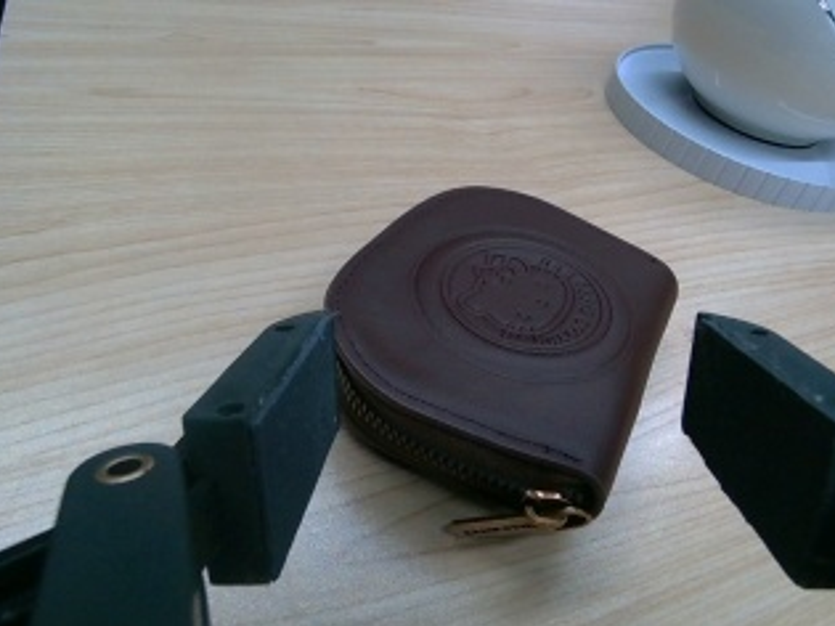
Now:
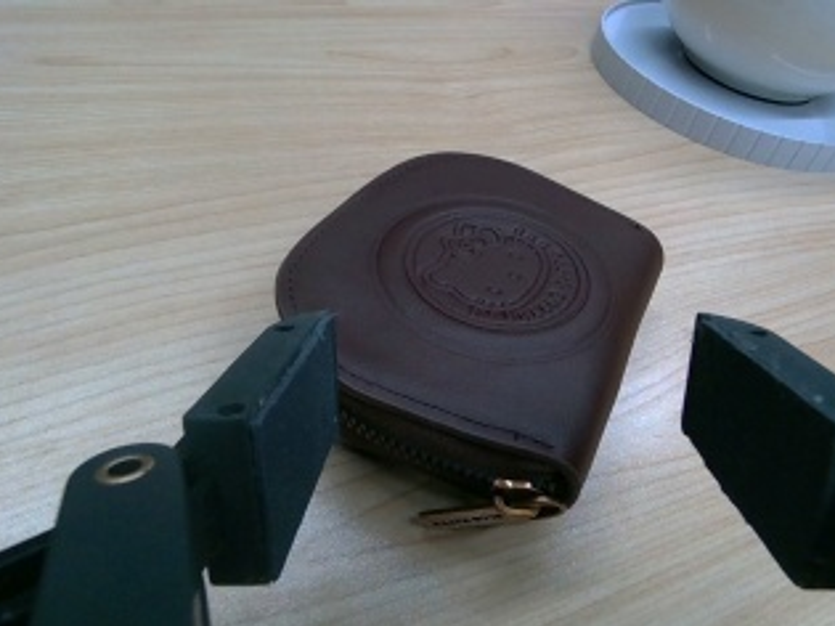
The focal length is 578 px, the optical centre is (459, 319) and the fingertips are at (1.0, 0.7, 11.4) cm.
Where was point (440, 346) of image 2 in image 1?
[475, 365]
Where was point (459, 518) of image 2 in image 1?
[490, 527]
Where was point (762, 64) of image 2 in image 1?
[768, 110]
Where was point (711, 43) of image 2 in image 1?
[720, 88]
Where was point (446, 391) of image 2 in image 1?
[482, 406]
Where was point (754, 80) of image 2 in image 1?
[760, 124]
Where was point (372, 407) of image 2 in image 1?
[414, 419]
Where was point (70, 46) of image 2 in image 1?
[121, 78]
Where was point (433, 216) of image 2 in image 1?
[465, 245]
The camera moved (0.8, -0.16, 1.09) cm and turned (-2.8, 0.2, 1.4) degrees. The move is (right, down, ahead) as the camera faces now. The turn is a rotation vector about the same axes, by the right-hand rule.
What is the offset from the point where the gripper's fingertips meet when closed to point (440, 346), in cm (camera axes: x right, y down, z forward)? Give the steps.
Match in image 1: (475, 365)
Lens distortion: small
With the camera's turn undone = (475, 365) rotated by (2.8, -0.2, -1.4) degrees = (474, 336)
Shift in x = 474 - 440 = 34 px
Pixels from centre = 474 - 459 = 15 px
Depth = (focal length * move right - pixels from centre * move ahead) / shift = (578 * 0.8 - 15 * 1.09) / 34 = (462.4 - 16.35) / 34 = 446.05 / 34 = 13.1 cm
Right of the camera = (x - centre x) * depth / focal length = (440 - 459) * 13.1 / 578 = -0.4 cm
Down from the camera = (y - centre y) * depth / focal length = (346 - 319) * 13.1 / 578 = 0.6 cm
From the fingertips = (right, down, depth) - fingertips = (-0.4, 0.6, 13.1) - (1.0, 0.7, 11.4) = (-1.4, -0.1, 1.7) cm
Would closing now pinch that exact spot? no
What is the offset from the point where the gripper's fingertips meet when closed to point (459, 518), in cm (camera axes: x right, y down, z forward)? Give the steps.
Match in image 1: (490, 527)
Lens distortion: small
With the camera's turn undone = (490, 527) rotated by (2.8, -0.2, -1.4) degrees = (492, 495)
Shift in x = 492 - 459 = 33 px
Pixels from centre = 492 - 459 = 33 px
Depth = (focal length * move right - pixels from centre * move ahead) / shift = (578 * 0.8 - 33 * 1.09) / 33 = (462.4 - 35.97) / 33 = 426.43 / 33 = 12.9 cm
Right of the camera = (x - centre x) * depth / focal length = (459 - 459) * 12.9 / 578 = 0.0 cm
Down from the camera = (y - centre y) * depth / focal length = (518 - 319) * 12.9 / 578 = 4.4 cm
From the fingertips = (right, down, depth) - fingertips = (0.0, 4.4, 12.9) - (1.0, 0.7, 11.4) = (-1.0, 3.7, 1.5) cm
Would closing now pinch that exact spot? no
